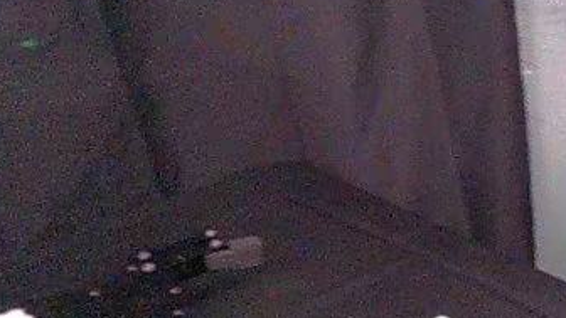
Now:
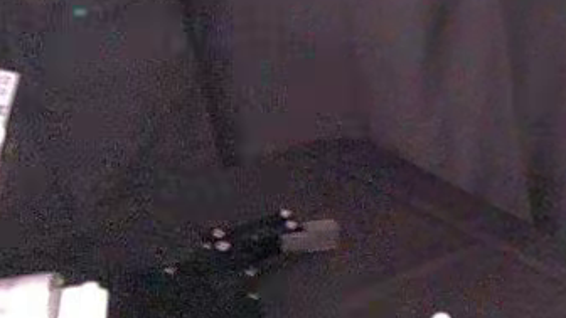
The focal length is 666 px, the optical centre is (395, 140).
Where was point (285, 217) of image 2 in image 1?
[210, 237]
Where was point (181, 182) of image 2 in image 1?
[118, 213]
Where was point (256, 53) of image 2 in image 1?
[189, 82]
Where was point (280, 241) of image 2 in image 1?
[205, 260]
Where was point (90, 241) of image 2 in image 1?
[24, 276]
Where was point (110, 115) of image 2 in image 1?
[42, 149]
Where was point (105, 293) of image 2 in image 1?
out of view
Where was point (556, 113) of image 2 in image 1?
[486, 128]
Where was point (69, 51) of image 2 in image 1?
out of view
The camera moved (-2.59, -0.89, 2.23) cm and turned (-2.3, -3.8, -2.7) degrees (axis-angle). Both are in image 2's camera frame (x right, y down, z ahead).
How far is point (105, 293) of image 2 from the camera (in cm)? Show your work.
Match in image 1: out of view, so can't triangulate
Depth by eye: about 34.3 cm
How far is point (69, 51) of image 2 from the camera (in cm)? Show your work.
Match in image 1: out of view, so can't triangulate
Depth by eye: about 69.0 cm
